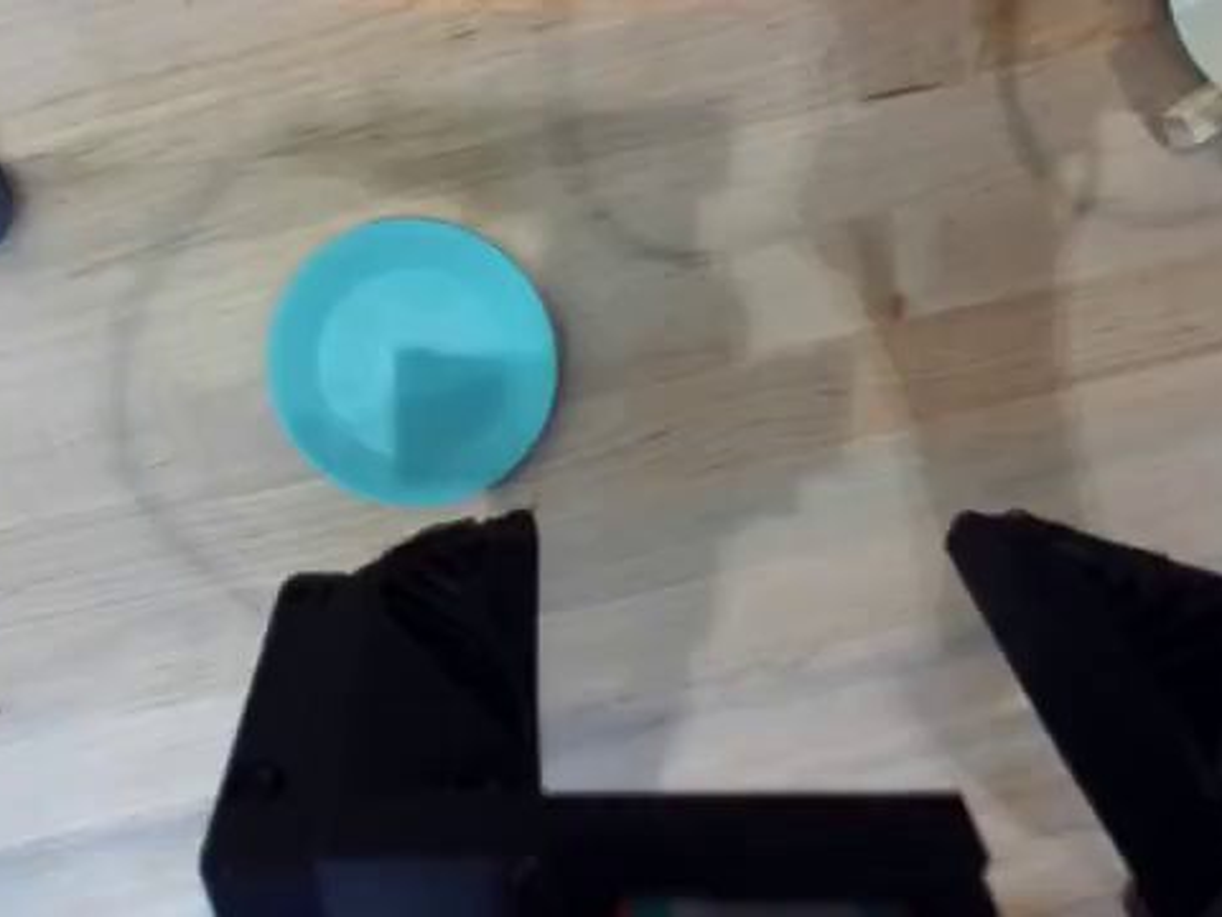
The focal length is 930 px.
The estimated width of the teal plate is 11.4 cm.
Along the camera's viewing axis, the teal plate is 37.3 cm out.
